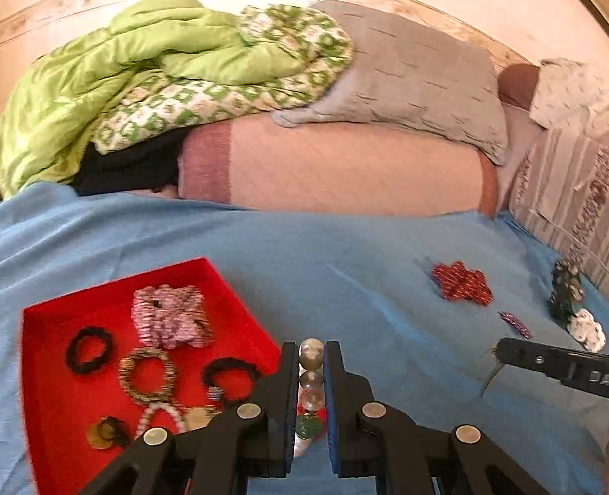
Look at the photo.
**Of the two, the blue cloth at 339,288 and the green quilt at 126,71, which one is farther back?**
green quilt

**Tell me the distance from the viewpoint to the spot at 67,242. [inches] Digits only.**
14.0

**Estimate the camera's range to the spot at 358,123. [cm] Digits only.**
60.7

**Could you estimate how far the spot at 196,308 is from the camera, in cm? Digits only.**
28.4

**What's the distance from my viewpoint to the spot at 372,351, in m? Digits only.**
0.302

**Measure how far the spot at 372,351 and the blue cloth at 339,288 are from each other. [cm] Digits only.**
10.8

